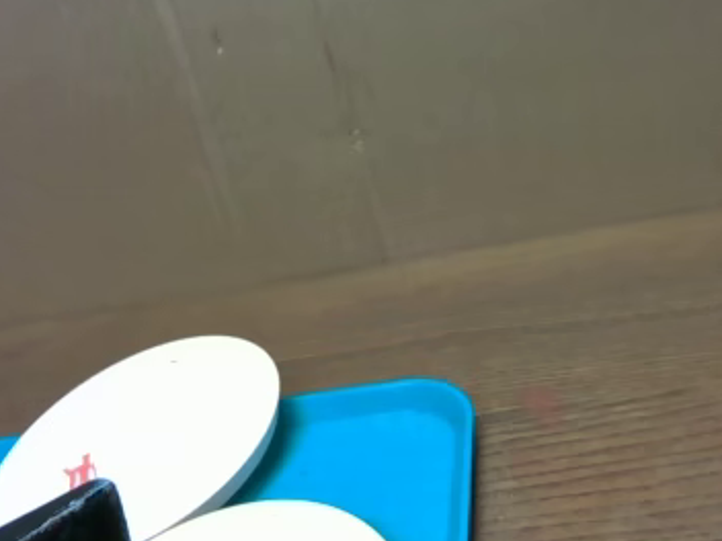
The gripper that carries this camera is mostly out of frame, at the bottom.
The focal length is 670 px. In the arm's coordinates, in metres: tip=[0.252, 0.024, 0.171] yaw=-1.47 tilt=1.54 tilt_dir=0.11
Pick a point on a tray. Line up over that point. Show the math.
Tray: pixel (388, 462)
Going straight down, the gripper lands: below the picture
Error right in the picture ≈ -0.075 m
Error up in the picture ≈ 0.228 m
Picture right, in the arm's axes = (cos(yaw), sin(yaw)) = (cos(-1.47), sin(-1.47)) = (0.101, -0.995)
Picture up, in the arm's axes = (-sin(yaw), cos(yaw)) = (0.995, 0.101)
Move = error right · picture right + error up · picture up = -0.075 · (0.101, -0.995) + 0.228 · (0.995, 0.101) = (0.219, 0.098) m
Goal = tip + move = (0.252, 0.024) + (0.219, 0.098) = (0.471, 0.122) m
Distance to move = √(0.219² + 0.098²) = 0.240 m
Lined up to begin with (within 0.02 m)? 0.240 ≥ 0.02, so no
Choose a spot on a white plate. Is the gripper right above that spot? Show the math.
White plate: pixel (163, 423)
Going straight down, the gripper lands: below the picture
Error right in the picture ≈ -0.245 m
Error up in the picture ≈ 0.301 m
Picture right, in the arm's axes = (cos(yaw), sin(yaw)) = (cos(-1.47), sin(-1.47)) = (0.101, -0.995)
Picture up, in the arm's axes = (-sin(yaw), cos(yaw)) = (0.995, 0.101)
Move = error right · picture right + error up · picture up = -0.245 · (0.101, -0.995) + 0.301 · (0.995, 0.101) = (0.275, 0.274) m
Goal = tip + move = (0.252, 0.024) + (0.275, 0.274) = (0.527, 0.298) m
Distance to move = √(0.275² + 0.274²) = 0.388 m
Lined up (within 0.02 m)? 0.388 ≥ 0.02, so no
